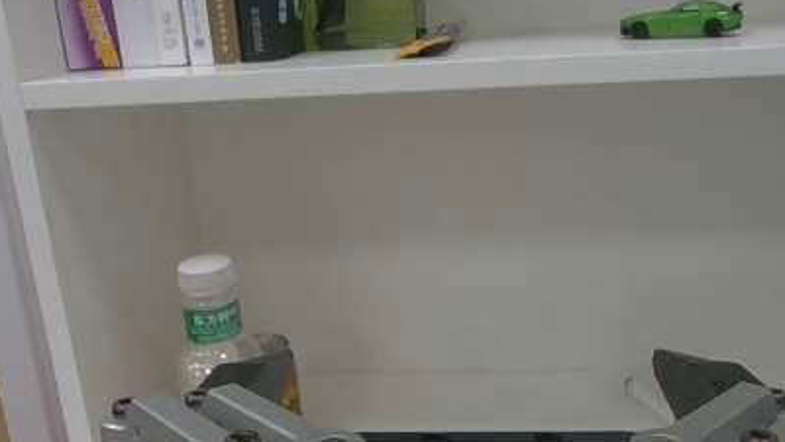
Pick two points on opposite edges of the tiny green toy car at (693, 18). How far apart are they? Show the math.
Real size ≈ 7.9 cm
Endpoints: (623, 18), (742, 18)
Size in the image = 742 - 623 = 119 px
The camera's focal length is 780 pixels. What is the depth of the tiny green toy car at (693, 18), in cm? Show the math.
Depth = focal length · real size / size in the image = 780 · 7.9 / 119 = 51.8 cm
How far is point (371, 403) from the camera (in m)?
0.751
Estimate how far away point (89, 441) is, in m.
0.575
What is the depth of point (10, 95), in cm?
50.9
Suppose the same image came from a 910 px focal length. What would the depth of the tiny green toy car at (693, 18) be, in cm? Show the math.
Depth = focal length · real size / size in the image = 910 · 7.9 / 119 = 60.4 cm
